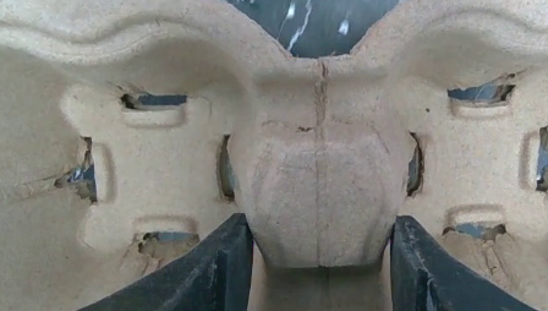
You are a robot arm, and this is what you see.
> Depth reading at point <246, 200>? Tell me briefly.
That's 0.140 m.
> Depth comparison between point <447, 93> and point <348, 129>: which is farther? Tell me briefly.
Probably point <447, 93>.
> What's the z-distance of point <328, 305> from the camera? Tell me briefly.
I'd estimate 0.142 m.
> How far away does point <499, 167> sit from the point where this was shot? Tell me briefly.
It's about 0.169 m away.
> Along the viewing direction, how far away is point <478, 119>? Tell me briefly.
0.166 m or so.
> What's the as-the-crow-flies distance from point <246, 200> to point <141, 134>? Tell me briefly.
roughly 0.054 m
> Taking depth into account, what's the distance between point <478, 119> and point <499, 167>? Tell me briefly.
Straight line: 0.018 m.
> Determine the distance from point <328, 305> to point <348, 129>. Tell me briefly.
The distance is about 0.048 m.
